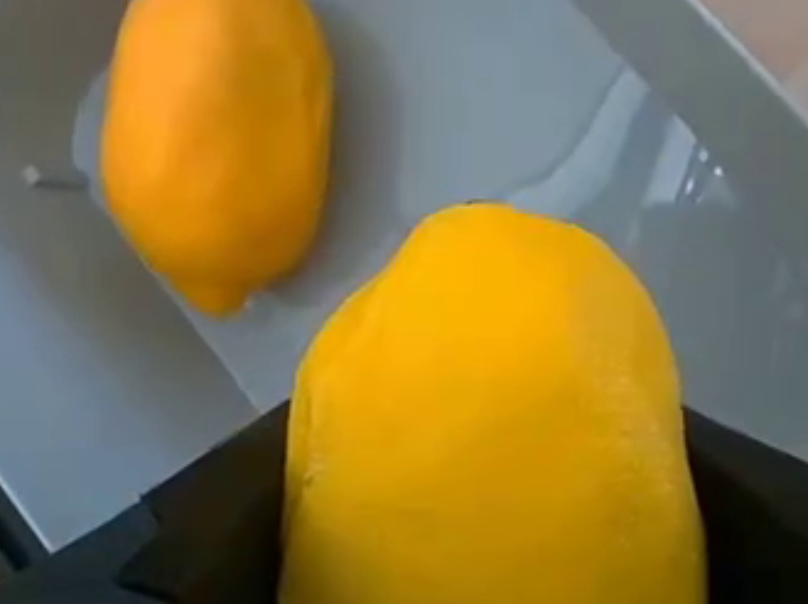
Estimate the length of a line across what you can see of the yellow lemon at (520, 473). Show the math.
True size ≈ 3.9 cm
Endpoints: (286, 473), (688, 473)
Apparent size = 688 - 286 = 402 px
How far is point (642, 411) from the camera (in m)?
0.074
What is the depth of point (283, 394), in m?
0.204
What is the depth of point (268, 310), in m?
0.204
